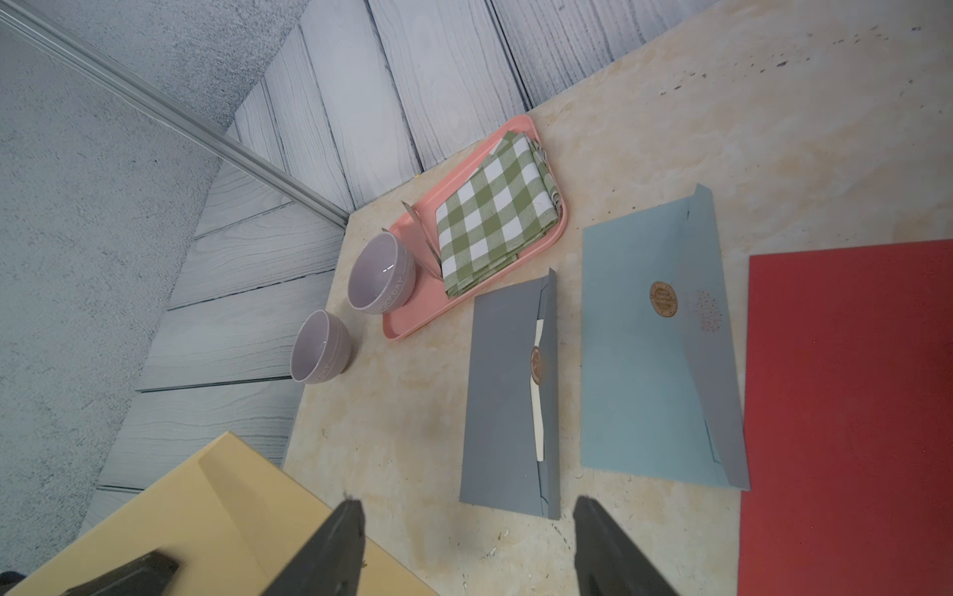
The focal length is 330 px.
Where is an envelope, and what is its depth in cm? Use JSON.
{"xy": [660, 375], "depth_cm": 26.3}
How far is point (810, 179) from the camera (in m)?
0.24
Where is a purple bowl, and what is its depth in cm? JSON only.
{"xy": [372, 282], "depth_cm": 50.6}
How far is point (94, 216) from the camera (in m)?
0.53
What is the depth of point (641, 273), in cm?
29.8
